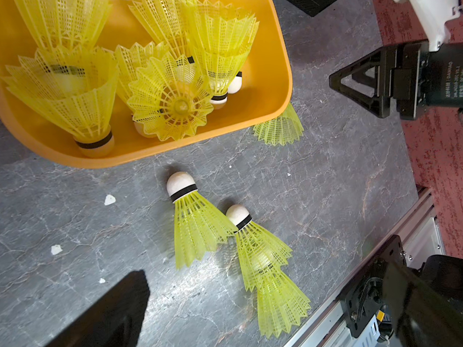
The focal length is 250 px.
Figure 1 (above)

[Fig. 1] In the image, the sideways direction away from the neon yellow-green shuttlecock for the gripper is right.
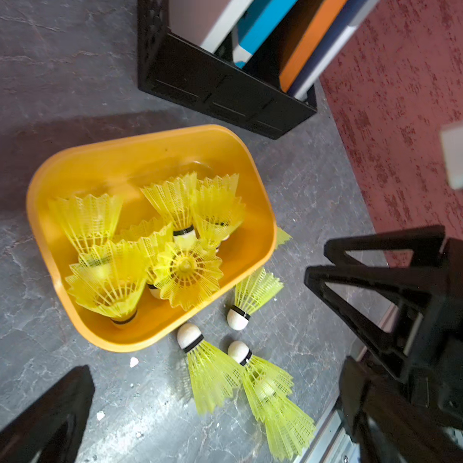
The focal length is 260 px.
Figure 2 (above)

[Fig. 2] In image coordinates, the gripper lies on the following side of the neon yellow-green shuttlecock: right.
